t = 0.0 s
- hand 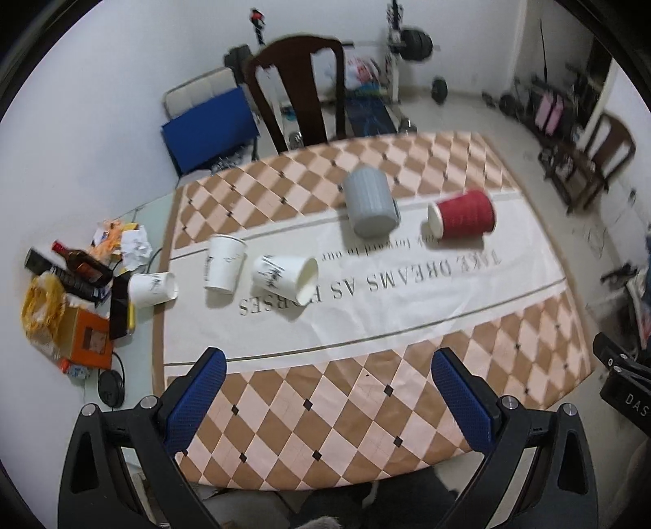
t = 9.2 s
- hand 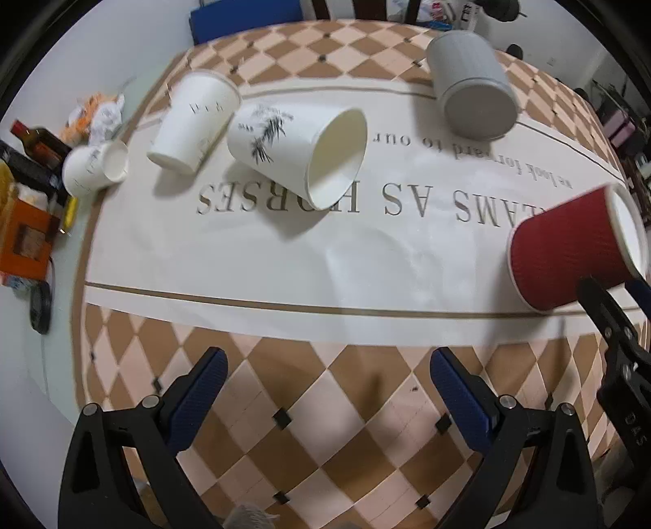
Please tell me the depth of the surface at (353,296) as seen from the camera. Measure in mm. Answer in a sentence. The surface at (353,296) lies at roughly 170 mm from the camera.
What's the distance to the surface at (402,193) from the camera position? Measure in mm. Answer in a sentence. The camera is separated from the surface at (402,193) by 180 mm.
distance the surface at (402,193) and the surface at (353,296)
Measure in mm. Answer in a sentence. Between the surface at (402,193) and the surface at (353,296), the distance is 88 mm.
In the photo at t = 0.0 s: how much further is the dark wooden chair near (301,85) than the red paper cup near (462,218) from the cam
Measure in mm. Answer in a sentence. From the camera, the dark wooden chair near (301,85) is more distant than the red paper cup near (462,218) by 417 mm.
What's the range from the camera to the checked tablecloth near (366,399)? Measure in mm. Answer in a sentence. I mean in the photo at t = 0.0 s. The range from the camera to the checked tablecloth near (366,399) is 319 mm.
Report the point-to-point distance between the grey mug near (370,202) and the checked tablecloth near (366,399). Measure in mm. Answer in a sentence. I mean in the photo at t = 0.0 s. A straight line from the grey mug near (370,202) to the checked tablecloth near (366,399) would be 292 mm long.
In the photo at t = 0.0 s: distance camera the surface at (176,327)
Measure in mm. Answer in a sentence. The photo places the surface at (176,327) at a depth of 394 mm.
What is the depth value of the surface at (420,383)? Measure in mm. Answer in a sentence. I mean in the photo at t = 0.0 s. The distance between the camera and the surface at (420,383) comes out to 318 mm.
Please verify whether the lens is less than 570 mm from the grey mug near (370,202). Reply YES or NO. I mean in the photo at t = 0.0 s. YES.
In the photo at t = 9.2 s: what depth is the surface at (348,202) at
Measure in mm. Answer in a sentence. Relative to the camera, the surface at (348,202) sits at a depth of 182 mm.
